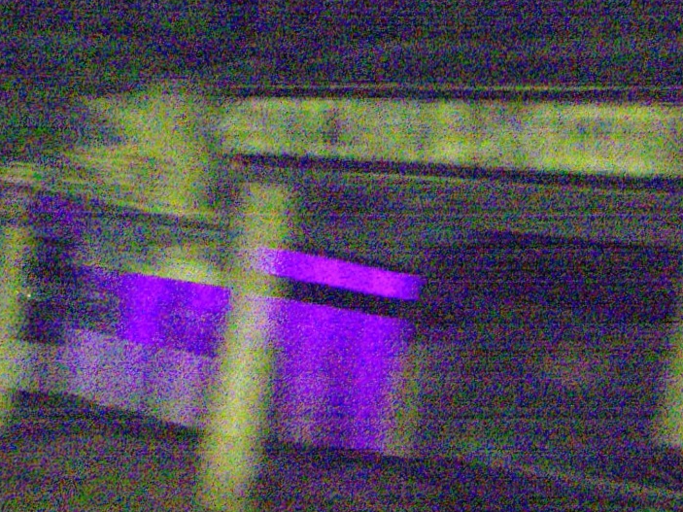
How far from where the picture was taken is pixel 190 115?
10.9 m

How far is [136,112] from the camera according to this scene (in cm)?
1074

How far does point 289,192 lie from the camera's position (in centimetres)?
909

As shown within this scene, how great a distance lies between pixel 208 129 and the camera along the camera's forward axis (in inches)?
393

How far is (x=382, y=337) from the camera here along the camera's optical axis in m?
11.7

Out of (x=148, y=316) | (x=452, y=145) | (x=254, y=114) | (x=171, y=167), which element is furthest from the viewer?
(x=148, y=316)

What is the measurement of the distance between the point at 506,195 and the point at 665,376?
2176 millimetres

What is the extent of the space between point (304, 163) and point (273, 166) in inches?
14.1

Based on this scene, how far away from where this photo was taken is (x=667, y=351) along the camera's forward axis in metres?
7.74

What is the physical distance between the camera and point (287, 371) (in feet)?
37.1

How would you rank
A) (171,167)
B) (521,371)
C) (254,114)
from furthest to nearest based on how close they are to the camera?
1. (171,167)
2. (521,371)
3. (254,114)

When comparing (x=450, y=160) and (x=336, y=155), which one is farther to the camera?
(x=336, y=155)

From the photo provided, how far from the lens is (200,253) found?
37.8 ft

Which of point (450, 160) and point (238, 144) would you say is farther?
point (238, 144)

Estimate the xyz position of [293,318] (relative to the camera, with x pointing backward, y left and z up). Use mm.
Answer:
(-11372, 531, -705)

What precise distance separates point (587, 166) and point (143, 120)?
5.93 m

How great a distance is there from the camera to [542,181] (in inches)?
250

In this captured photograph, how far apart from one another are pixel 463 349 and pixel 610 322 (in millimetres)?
1482

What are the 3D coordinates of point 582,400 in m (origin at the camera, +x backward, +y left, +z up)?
(-8.18, -2.12, -1.21)

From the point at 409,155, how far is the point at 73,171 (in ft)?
15.6

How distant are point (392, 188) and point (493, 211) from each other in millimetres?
1531

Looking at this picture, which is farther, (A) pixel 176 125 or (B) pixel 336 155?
(A) pixel 176 125

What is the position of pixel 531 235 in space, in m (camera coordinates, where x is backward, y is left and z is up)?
(-8.75, -1.76, 0.19)
